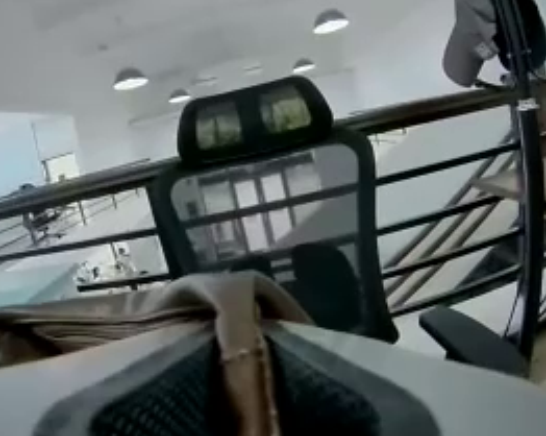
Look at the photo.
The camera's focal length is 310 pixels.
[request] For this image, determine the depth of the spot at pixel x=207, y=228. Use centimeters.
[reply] 70.8 centimeters
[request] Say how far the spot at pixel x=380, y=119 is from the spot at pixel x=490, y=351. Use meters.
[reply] 0.735 meters
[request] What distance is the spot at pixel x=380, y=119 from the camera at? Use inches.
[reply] 37.9 inches
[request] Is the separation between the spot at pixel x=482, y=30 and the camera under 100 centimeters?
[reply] yes
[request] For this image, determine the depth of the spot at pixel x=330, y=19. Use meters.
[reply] 3.788 meters
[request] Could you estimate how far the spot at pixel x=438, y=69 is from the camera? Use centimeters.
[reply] 377.3 centimeters
